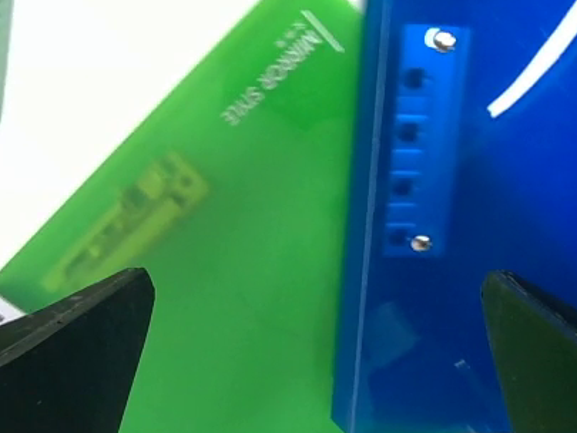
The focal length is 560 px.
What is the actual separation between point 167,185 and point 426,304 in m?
0.132

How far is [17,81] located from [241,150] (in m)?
0.105

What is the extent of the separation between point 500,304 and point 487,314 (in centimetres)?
1.3

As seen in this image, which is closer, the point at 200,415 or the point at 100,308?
the point at 100,308

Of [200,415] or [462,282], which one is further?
[200,415]

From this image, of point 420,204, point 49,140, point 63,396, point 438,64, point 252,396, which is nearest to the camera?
point 63,396

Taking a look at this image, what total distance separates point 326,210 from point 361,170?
29 millimetres

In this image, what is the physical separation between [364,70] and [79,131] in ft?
0.440

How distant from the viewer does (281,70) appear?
232mm

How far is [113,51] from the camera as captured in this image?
0.816 feet

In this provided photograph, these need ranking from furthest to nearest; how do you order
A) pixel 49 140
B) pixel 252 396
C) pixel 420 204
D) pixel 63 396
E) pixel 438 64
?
pixel 252 396 → pixel 49 140 → pixel 420 204 → pixel 438 64 → pixel 63 396

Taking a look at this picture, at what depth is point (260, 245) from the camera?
269 mm

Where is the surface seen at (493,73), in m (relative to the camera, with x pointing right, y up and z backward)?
(0.082, 0.057, -0.215)

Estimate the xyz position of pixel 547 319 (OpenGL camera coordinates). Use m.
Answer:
(0.049, -0.020, -0.101)

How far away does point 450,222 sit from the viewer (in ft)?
0.795

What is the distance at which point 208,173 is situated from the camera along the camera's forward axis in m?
0.257

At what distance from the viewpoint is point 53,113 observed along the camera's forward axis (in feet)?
0.862

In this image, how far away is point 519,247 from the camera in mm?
250

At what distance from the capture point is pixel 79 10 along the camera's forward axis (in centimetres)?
24.4

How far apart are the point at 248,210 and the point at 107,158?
0.068 m

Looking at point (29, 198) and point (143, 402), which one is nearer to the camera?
point (29, 198)

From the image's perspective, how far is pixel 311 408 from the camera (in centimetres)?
30.8

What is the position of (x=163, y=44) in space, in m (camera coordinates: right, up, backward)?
(-0.054, 0.074, -0.245)
